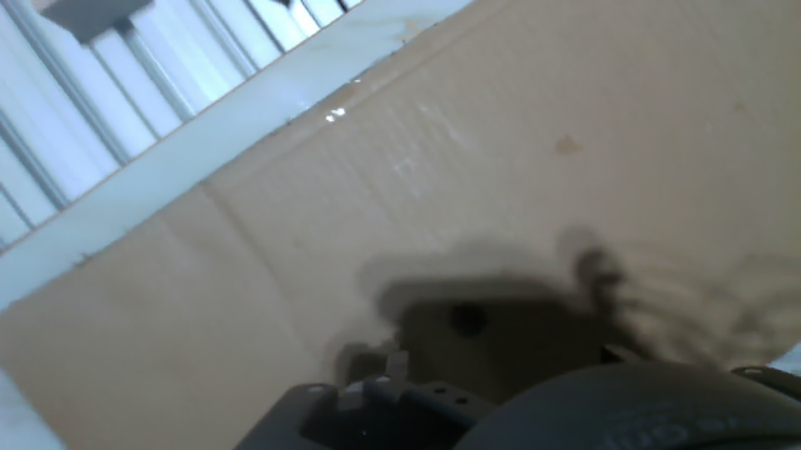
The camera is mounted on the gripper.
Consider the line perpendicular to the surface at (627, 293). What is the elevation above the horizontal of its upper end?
87°
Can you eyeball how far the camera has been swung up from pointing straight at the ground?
2°
